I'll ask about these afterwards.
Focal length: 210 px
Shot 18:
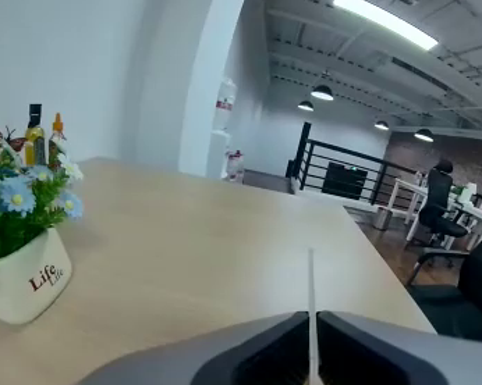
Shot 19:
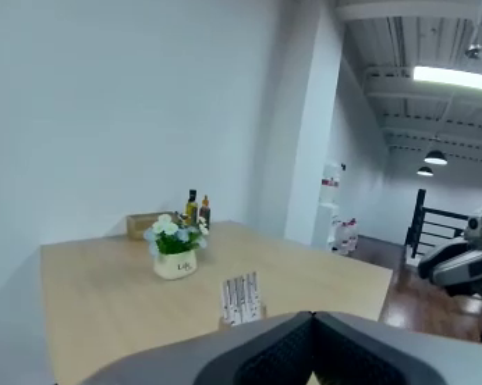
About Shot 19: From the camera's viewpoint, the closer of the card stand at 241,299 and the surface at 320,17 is the card stand at 241,299.
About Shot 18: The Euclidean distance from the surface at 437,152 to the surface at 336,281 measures 5.51 m.
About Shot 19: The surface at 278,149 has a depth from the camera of 1.45 m.
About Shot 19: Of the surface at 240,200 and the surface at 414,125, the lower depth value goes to the surface at 240,200.
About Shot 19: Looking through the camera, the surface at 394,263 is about 2.43 m away.
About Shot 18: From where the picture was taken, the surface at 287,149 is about 4.64 m away.
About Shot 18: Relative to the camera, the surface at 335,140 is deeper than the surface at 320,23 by 2.09 m.
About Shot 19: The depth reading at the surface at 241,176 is 1.38 m.
